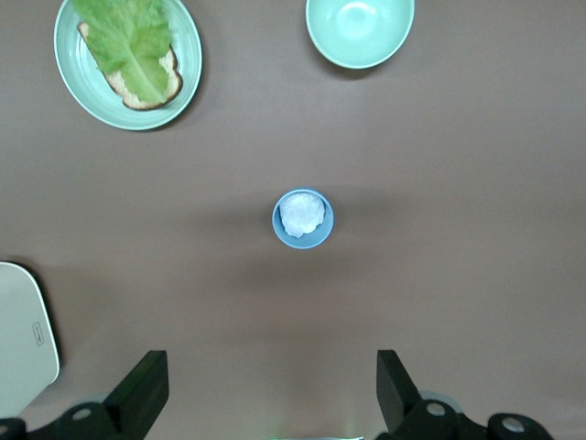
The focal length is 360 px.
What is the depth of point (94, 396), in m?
0.646
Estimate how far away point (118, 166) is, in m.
0.542
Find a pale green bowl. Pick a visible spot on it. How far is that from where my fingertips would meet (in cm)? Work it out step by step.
Where the fingertips would meet: pixel (273, 358), depth ≈ 16.4 cm
Pale green bowl: pixel (357, 34), depth ≈ 48.7 cm
Ahead = object depth − fingertip depth = 48.7 − 16.4 = 32.3 cm
Right of the fingertips ≈ 9.6 cm
Down from the fingertips ≈ -32.4 cm
Total distance = √(ahead² + right² + down²) = √(32.3² + 9.6² + (-32.4)²) = 46.7 cm
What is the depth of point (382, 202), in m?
0.556
